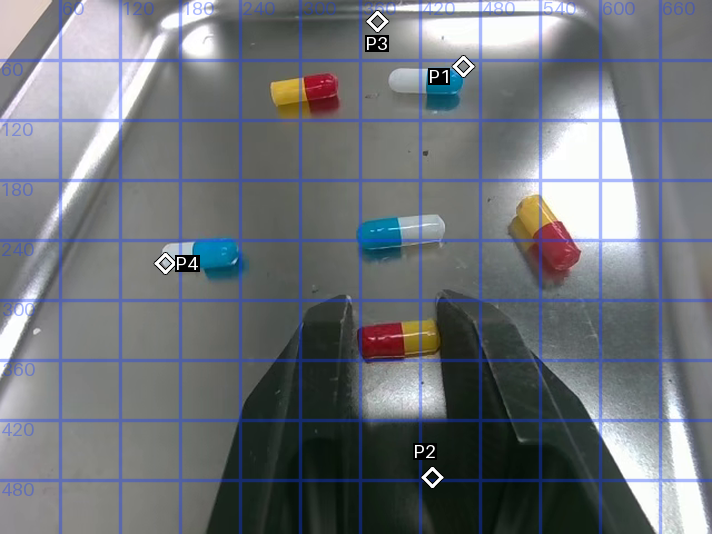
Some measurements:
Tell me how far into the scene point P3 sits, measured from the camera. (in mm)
155
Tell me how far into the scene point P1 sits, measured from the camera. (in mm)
139
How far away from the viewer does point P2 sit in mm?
86
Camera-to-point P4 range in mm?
113
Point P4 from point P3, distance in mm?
113
